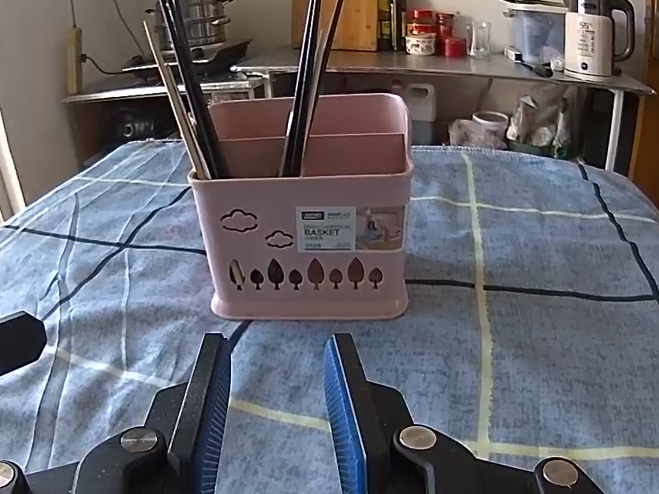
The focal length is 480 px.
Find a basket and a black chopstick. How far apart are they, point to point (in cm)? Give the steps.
Basket: at (312, 246), depth: about 31.1 cm
Black chopstick: at (171, 21), depth: about 29.9 cm
Offset across the image: about 18.2 cm
Depth offset = 31.1 - 29.9 = 1.2 cm
Distance = sqrt(offset across the image^2 + depth offset^2) = sqrt(18.2^2 + 1.2^2) = 18.2 cm
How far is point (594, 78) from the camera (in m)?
0.96
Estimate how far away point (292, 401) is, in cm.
26.6
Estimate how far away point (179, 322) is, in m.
0.34
